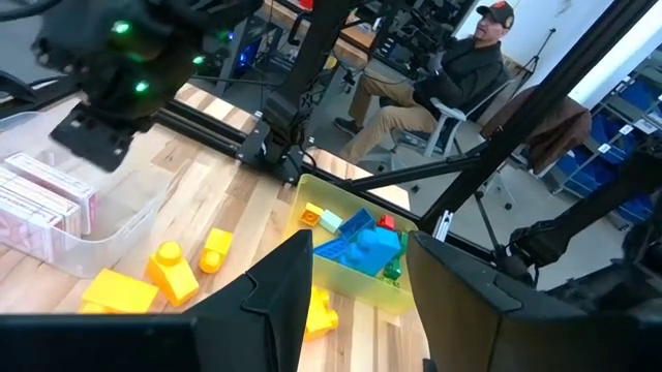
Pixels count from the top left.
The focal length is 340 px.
Aligning the TCP with the orange-and-white card pack at 49,177 requires a shift to the left.
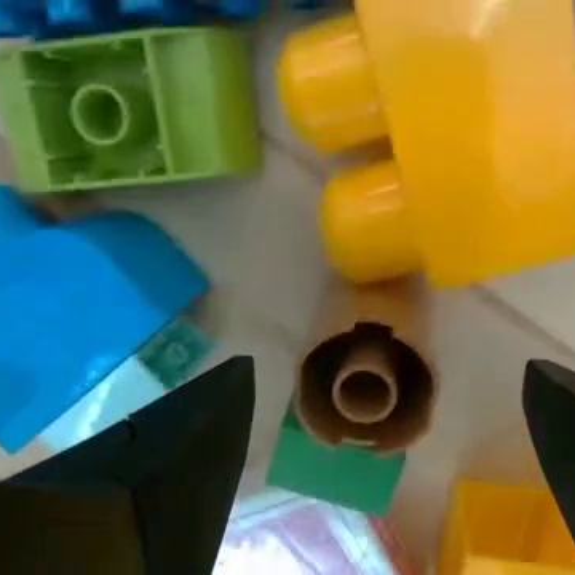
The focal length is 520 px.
Aligning the TCP with the yellow block at 507,532 requires a shift to the right.
